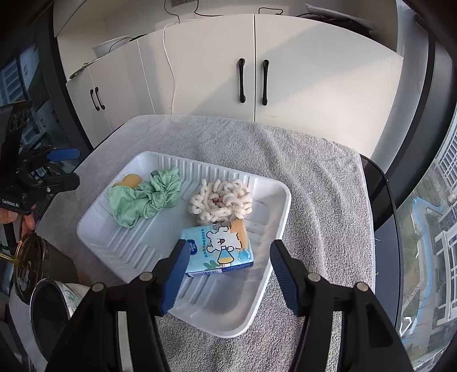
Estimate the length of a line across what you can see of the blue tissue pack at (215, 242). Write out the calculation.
Actual size ~ 5.3 cm
Edge pixels: (212, 224), (220, 272)
Apparent size = sqrt((220 - 212)**2 + (272 - 224)**2) = 49 px
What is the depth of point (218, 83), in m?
0.414
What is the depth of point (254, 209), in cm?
23.9
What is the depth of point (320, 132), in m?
0.417
